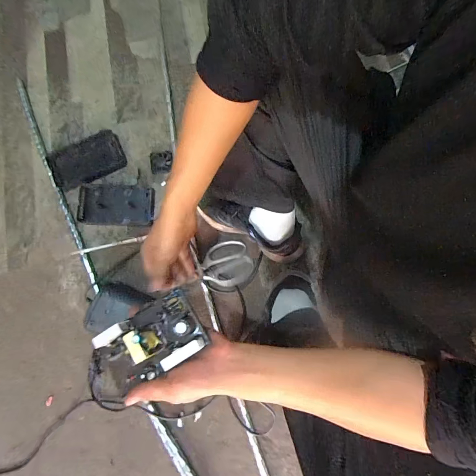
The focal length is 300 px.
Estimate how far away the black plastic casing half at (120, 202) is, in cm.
68.7
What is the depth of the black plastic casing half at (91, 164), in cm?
71.1
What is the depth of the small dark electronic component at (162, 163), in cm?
71.1
